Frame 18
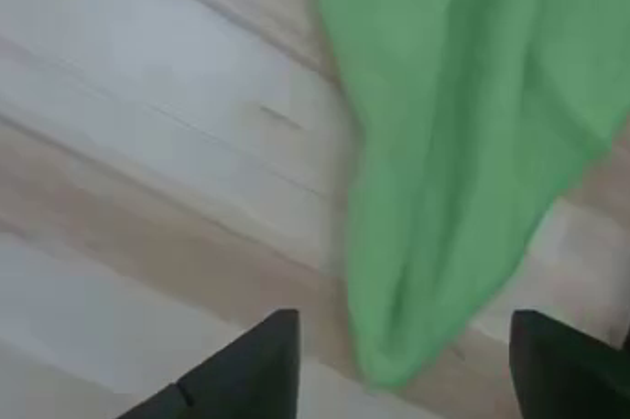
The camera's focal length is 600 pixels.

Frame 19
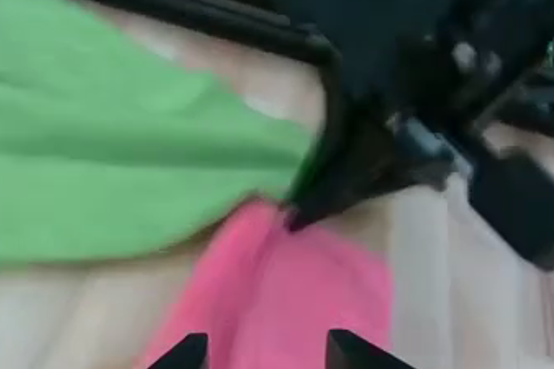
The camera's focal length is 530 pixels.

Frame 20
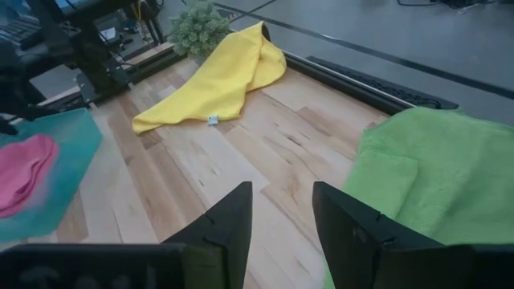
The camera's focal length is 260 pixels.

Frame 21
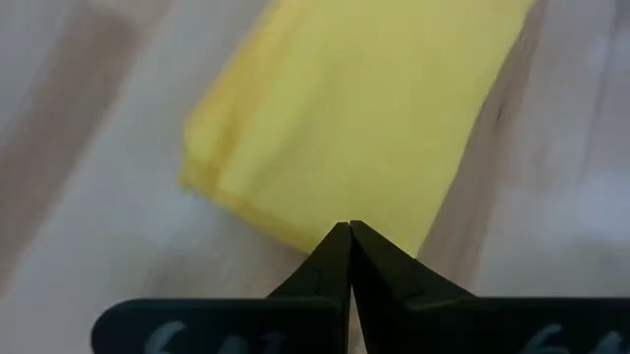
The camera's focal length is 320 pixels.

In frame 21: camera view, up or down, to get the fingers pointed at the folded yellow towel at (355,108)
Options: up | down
up
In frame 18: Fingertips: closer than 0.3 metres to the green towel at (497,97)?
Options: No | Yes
Yes
